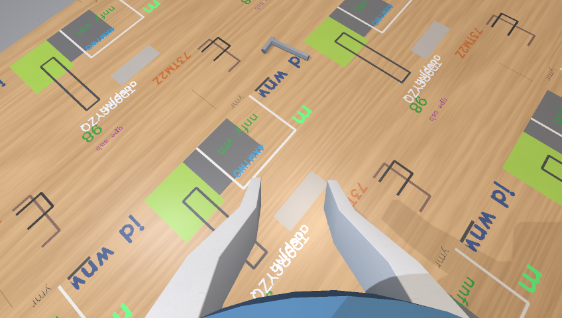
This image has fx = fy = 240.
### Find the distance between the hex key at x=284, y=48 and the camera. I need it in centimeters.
27.3

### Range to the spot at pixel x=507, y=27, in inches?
11.1

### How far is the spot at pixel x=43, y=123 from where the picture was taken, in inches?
10.0

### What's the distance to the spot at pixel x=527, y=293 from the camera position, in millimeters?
197

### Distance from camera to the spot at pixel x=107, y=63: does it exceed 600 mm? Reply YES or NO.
NO

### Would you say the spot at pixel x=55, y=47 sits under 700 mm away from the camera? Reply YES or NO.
YES

